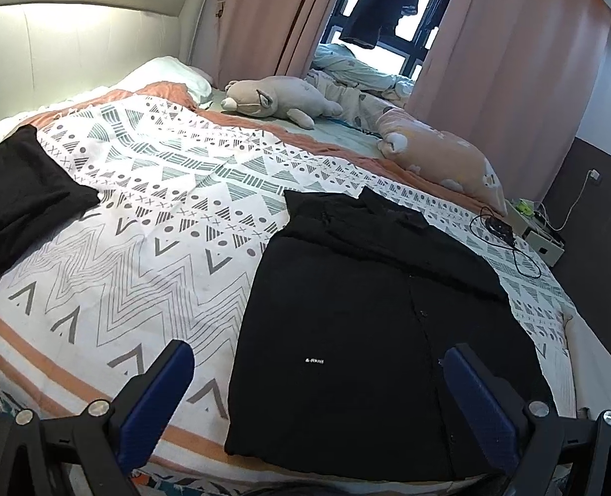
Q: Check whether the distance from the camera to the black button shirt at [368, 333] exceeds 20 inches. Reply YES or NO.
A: NO
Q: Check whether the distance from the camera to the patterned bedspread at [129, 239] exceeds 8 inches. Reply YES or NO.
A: YES
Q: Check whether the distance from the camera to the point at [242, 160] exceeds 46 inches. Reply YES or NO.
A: NO
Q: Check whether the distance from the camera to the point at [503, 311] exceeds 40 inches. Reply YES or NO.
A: NO
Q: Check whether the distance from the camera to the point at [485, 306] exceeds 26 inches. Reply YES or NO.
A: NO
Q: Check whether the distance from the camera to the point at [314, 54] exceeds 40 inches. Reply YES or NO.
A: YES
